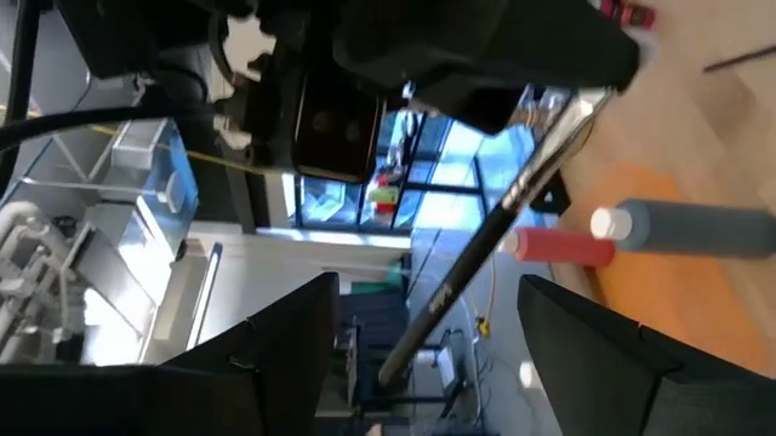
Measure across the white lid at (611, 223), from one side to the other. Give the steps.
Actual size: about 2.6 cm
Edge pixels: (611, 208), (611, 239)
Apparent size = 239 - 208 = 31 px
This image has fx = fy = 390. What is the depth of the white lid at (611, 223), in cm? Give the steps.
Depth = focal length * actual size / apparent size = 390 * 2.6 / 31 = 32.7 cm
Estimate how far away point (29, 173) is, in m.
2.407
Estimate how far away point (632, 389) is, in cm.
6.3
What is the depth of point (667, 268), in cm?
46.3
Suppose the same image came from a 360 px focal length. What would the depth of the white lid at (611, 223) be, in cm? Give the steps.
Depth = focal length * actual size / apparent size = 360 * 2.6 / 31 = 30.2 cm
